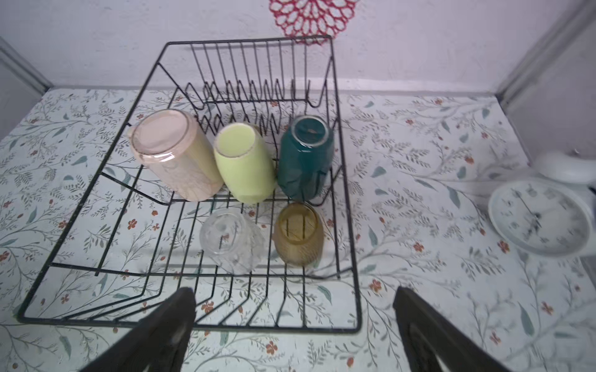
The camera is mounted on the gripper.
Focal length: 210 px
Image-space vertical direction needed to move the yellow-green mug onto the dish rack at 133,223: up or down?
down

quick one: does the dish rack at 133,223 move right or left to get to the yellow-green mug?
right

moving the gripper 11 cm forward: do the fingertips end up past the dish rack at 133,223?
no

